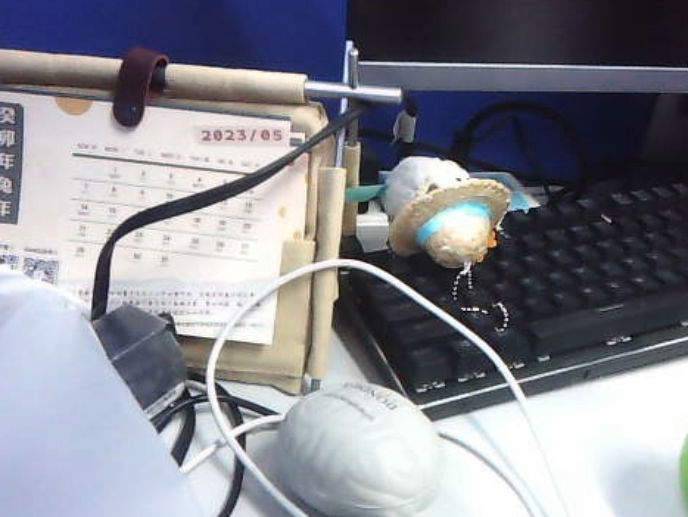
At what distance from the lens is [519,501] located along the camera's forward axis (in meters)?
0.297

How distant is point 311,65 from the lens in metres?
0.540

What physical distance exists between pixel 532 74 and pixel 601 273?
129 millimetres

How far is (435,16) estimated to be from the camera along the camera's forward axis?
38.2cm

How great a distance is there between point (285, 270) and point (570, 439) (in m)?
0.169

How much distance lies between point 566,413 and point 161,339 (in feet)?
0.692

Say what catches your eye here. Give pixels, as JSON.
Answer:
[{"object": "desk calendar", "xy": [145, 201]}]

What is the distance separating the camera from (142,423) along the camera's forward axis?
24.4cm

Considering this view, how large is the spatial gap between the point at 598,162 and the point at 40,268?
0.459 meters

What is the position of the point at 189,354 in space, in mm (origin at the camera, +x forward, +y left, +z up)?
(348, 79, -49)

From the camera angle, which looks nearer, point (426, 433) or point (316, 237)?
point (426, 433)

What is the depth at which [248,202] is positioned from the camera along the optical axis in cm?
33.9

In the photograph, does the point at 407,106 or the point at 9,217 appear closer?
the point at 9,217

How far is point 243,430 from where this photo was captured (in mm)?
318

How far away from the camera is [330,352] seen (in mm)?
387

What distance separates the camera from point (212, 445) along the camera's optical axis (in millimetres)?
318

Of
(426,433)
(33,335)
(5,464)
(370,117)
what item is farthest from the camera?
(370,117)

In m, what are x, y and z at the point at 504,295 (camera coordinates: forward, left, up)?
(0.379, -0.092, -0.021)
